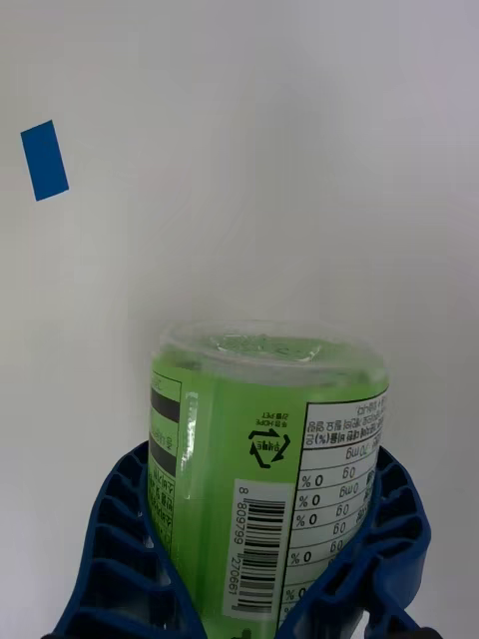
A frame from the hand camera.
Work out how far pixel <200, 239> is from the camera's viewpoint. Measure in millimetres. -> 173 millimetres.
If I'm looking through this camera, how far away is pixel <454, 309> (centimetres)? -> 15.5 centimetres.
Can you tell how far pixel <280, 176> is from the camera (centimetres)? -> 16.8 centimetres.
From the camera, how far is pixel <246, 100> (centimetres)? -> 17.1 centimetres.
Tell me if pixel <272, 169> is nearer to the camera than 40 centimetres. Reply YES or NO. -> YES.
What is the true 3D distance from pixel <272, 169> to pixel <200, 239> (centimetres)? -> 4.3 centimetres.
